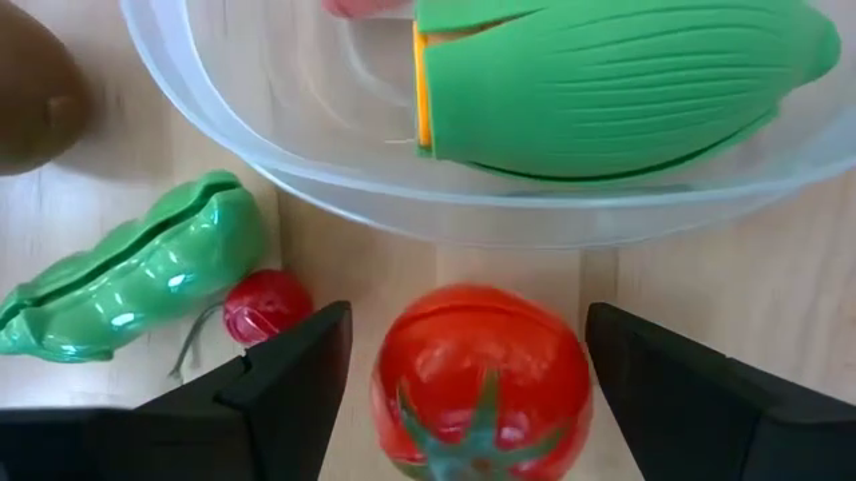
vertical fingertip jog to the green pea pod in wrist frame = up 6 millimetres
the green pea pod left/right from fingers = left 92 millimetres
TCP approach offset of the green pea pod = 10 millimetres
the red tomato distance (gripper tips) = 22 millimetres
